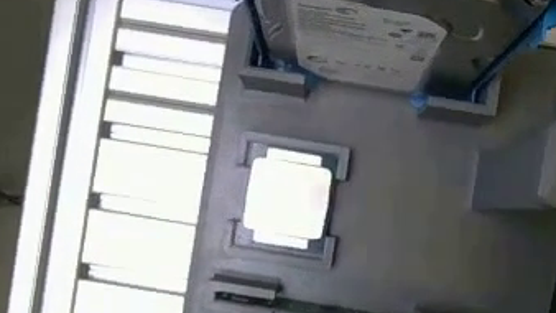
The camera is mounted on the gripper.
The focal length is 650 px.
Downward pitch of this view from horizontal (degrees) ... 83 deg
